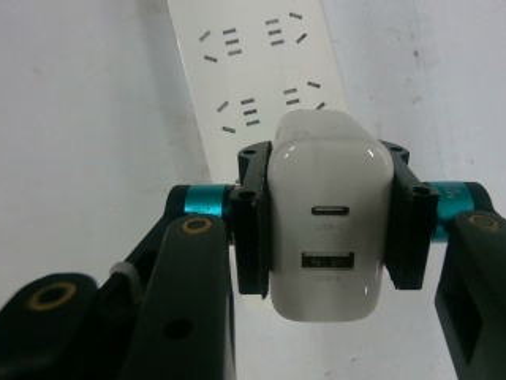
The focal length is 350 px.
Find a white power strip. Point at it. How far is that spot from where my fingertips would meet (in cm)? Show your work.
Where the fingertips would meet: pixel (319, 209), depth ≈ 11.2 cm
White power strip: pixel (253, 43), depth ≈ 19.8 cm
Forward = object depth - fingertip depth = 19.8 - 11.2 = 8.6 cm
Right of the fingertips ≈ -3.1 cm
Down from the fingertips ≈ -9.1 cm
Total distance = sqrt(forward^2 + right^2 + down^2) = sqrt(8.6^2 + (-3.1)^2 + (-9.1)^2) = 12.9 cm
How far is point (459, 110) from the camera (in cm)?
23.6
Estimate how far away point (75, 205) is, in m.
0.217
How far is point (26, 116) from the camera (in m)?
0.217
